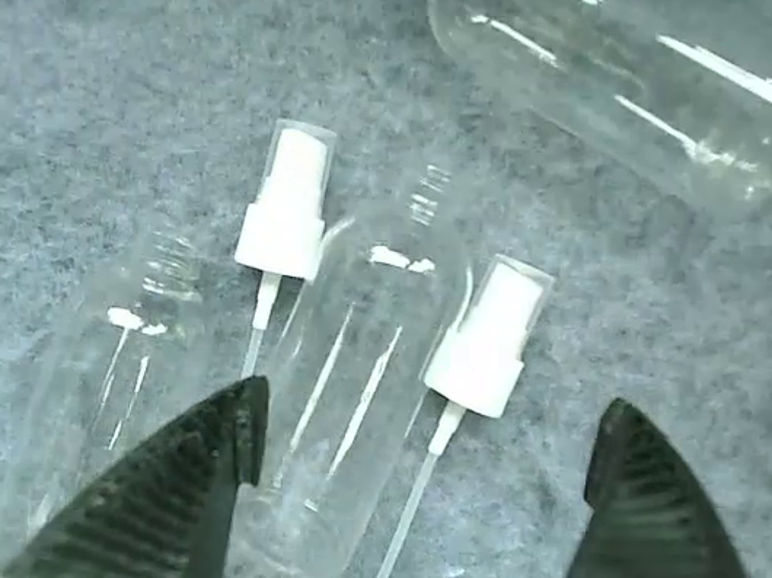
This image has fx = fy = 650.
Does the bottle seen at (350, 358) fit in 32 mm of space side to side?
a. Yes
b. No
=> b. No
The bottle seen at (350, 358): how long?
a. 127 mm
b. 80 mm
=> a. 127 mm
